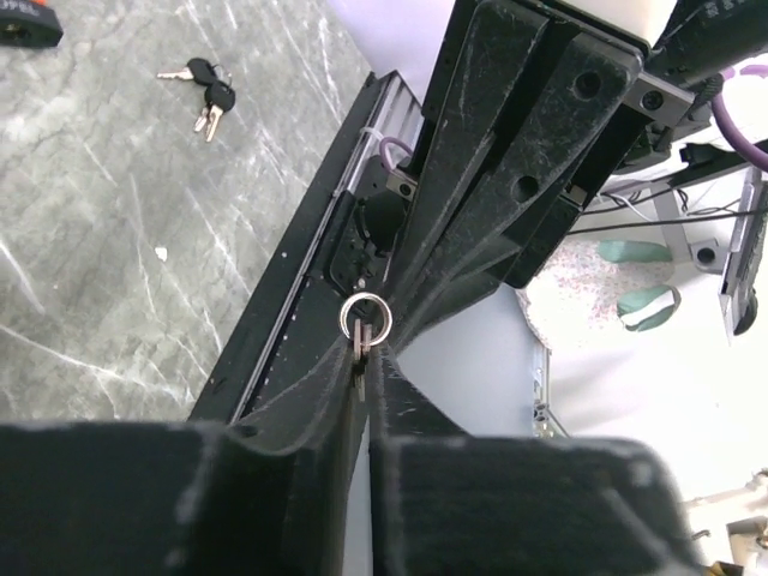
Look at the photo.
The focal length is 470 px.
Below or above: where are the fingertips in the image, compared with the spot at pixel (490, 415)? above
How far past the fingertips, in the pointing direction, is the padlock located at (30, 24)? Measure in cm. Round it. 20
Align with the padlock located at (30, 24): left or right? left
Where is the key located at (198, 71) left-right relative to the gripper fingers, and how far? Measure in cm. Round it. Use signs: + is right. -14
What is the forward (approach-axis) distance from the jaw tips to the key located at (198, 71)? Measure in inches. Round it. 11
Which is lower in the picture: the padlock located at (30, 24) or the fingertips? the fingertips
